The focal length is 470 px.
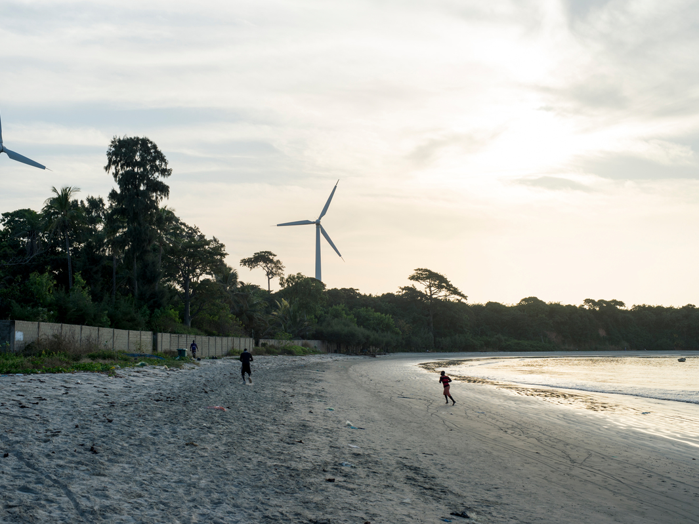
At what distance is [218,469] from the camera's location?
312 inches

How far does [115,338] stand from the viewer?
31.1 m

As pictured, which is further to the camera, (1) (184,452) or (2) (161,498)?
(1) (184,452)

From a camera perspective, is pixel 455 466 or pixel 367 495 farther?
pixel 455 466

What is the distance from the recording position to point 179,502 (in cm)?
633

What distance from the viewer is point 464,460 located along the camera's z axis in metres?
10.3

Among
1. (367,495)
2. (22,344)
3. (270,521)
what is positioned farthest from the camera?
(22,344)

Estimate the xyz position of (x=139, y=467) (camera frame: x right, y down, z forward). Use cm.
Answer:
(-337, 330, 748)

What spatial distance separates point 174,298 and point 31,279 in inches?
936

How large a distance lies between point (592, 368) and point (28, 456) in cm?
5948

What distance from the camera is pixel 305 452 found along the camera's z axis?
9.83 metres

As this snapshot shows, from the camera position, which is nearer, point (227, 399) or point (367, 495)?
point (367, 495)

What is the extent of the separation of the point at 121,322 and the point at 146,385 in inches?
1060

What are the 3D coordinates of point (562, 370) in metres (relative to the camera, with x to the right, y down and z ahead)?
(23.51, 12.04, 52.33)

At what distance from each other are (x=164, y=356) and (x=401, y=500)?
32.1 meters

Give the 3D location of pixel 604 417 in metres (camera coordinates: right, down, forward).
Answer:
(9.41, 5.74, 17.51)

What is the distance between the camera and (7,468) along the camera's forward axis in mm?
6473

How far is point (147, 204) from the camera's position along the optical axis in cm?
5146

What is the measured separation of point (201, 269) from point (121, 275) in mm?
9290

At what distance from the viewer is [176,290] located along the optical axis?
195 ft

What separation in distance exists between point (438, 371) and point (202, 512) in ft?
143

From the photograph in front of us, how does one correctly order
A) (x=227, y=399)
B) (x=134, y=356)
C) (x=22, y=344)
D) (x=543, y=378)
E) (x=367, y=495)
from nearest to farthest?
(x=367, y=495) < (x=227, y=399) < (x=22, y=344) < (x=134, y=356) < (x=543, y=378)

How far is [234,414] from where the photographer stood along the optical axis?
1307cm
